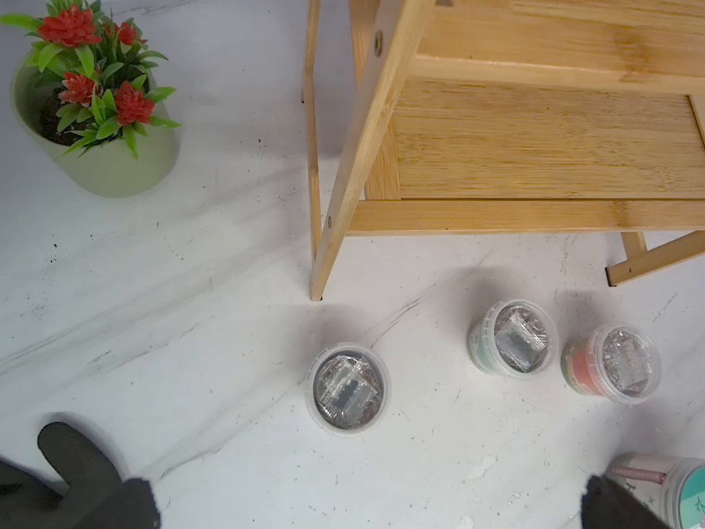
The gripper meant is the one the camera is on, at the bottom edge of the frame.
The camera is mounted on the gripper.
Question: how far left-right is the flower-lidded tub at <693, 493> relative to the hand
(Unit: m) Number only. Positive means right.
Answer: 0.261

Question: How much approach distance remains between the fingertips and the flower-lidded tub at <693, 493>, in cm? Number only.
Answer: 17.4

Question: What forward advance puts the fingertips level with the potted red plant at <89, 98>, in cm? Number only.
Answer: 26.6

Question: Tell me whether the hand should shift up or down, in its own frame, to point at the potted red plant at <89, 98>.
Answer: up

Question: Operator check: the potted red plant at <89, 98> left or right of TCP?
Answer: left

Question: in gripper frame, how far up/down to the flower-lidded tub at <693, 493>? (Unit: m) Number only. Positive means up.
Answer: -0.235

